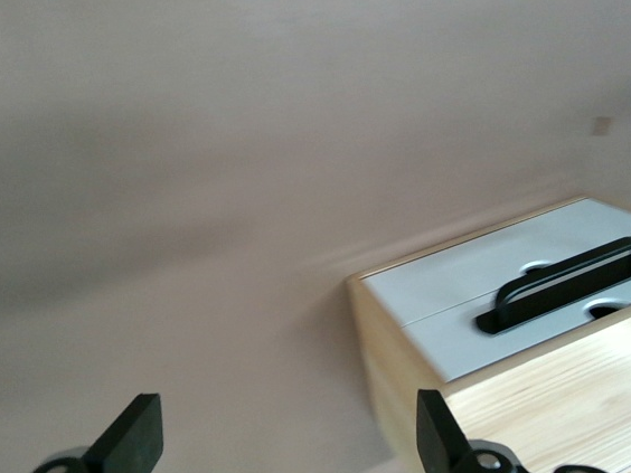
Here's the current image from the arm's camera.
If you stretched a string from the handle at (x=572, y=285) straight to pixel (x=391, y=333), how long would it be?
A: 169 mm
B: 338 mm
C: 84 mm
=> A
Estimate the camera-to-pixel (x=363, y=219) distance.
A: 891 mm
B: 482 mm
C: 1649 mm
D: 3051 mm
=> B
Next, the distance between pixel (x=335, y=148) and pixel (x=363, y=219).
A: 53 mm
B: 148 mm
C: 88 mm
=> C
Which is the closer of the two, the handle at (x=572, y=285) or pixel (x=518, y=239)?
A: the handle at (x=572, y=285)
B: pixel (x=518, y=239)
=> A
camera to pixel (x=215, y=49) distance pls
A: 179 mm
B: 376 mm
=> B
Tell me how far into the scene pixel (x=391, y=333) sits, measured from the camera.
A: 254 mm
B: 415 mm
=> B
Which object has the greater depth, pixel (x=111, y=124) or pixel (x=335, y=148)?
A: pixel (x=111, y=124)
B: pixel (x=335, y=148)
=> B
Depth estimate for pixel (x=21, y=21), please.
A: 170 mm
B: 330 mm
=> B
